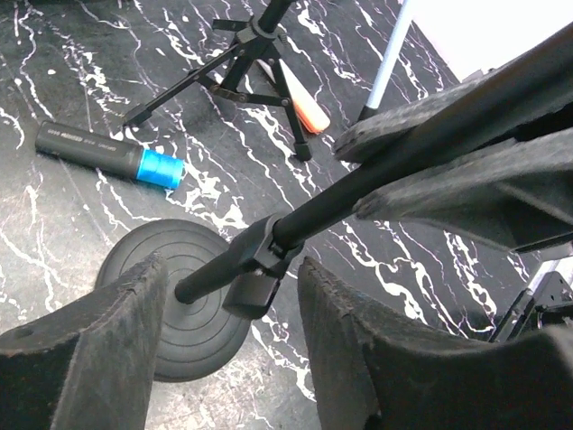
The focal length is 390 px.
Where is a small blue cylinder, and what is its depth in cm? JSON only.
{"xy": [161, 168], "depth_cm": 29.6}
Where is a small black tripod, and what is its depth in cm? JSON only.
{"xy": [254, 46], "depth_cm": 30.0}
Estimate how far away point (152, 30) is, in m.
0.370
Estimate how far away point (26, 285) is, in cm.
24.2
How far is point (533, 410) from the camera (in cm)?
3.7
